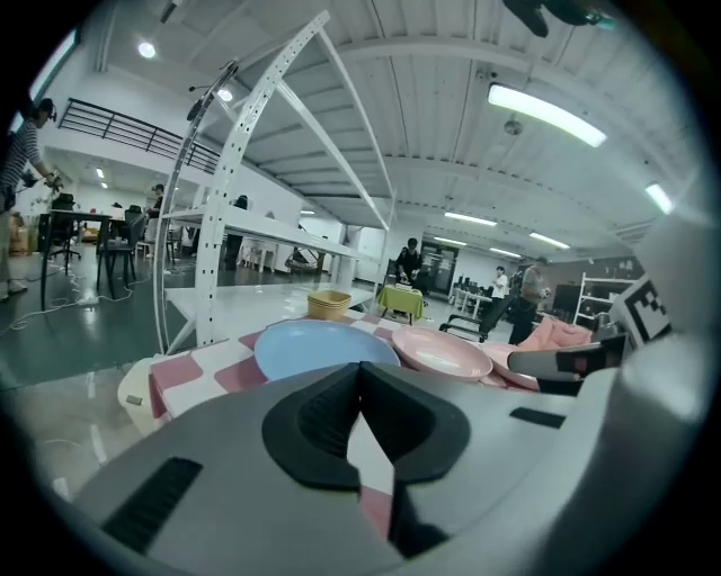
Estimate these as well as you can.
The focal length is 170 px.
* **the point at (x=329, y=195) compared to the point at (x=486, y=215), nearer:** the point at (x=329, y=195)
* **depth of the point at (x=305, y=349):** 31 centimeters
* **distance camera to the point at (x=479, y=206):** 329 centimeters
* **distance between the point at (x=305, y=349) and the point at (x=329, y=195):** 125 centimeters
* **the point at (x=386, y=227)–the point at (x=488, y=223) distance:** 295 centimeters
